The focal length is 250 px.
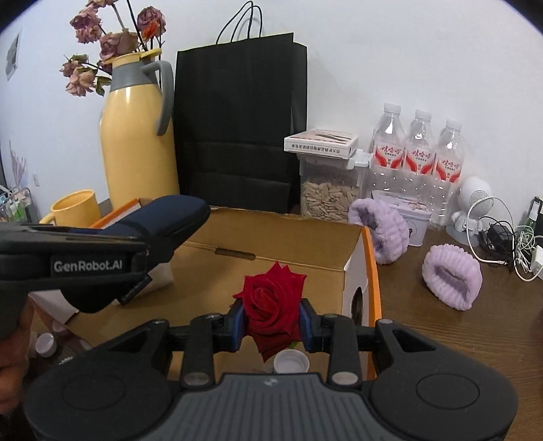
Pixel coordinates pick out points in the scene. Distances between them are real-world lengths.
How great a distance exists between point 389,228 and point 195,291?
25.6cm

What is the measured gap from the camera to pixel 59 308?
20.8 centimetres

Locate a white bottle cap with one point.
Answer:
[291, 361]

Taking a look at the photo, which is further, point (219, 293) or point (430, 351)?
point (219, 293)

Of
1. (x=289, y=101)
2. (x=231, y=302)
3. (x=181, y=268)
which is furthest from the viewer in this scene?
(x=289, y=101)

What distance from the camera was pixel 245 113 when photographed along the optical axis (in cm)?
39.4

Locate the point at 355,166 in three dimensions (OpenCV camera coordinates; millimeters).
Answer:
(126, -119, 354)

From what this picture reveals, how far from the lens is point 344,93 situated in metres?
0.413

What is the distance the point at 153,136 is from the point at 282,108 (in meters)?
0.214

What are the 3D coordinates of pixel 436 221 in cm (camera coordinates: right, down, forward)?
(33.5, -4.8, 43.3)

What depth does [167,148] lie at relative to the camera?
385 mm

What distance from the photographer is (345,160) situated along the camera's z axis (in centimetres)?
34.8

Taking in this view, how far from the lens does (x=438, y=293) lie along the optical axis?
270mm

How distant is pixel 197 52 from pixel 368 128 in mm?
367

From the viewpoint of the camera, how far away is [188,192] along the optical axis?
0.511m

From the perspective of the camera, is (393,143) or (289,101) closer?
(289,101)

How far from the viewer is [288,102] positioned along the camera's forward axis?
13.87 inches

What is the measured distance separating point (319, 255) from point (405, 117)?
334mm
